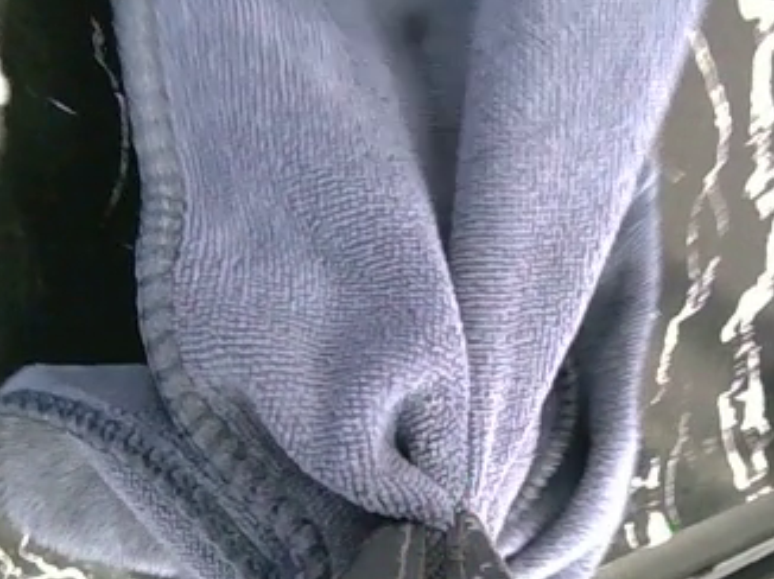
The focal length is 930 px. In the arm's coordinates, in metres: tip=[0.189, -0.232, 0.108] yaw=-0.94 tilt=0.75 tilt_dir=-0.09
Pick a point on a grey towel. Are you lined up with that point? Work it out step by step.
Grey towel: pixel (312, 136)
Spot straight below the gripper: (232, 384)
Offset right in the image: about -0.006 m (measured in the arm's xy plane; from this camera angle, the point appears right of the landing spot)
Offset up in the image: about 0.061 m
Image right, in the arm's axes = (cos(yaw), sin(yaw)) = (cos(-0.94), sin(-0.94)) = (0.590, -0.808)
Image up, in the arm's axes = (-sin(yaw), cos(yaw)) = (0.808, 0.590)
Move = offset right * image right + offset up * image up = -0.006 * (0.590, -0.808) + 0.061 * (0.808, 0.590) = (0.046, 0.041) m
Goal = tip + move = (0.189, -0.232) + (0.046, 0.041) = (0.235, -0.191) m
Distance to move = sqrt(0.046^2 + 0.041^2) = 0.062 m
Lined up (within 0.02 m)? 0.062 >= 0.02, so no
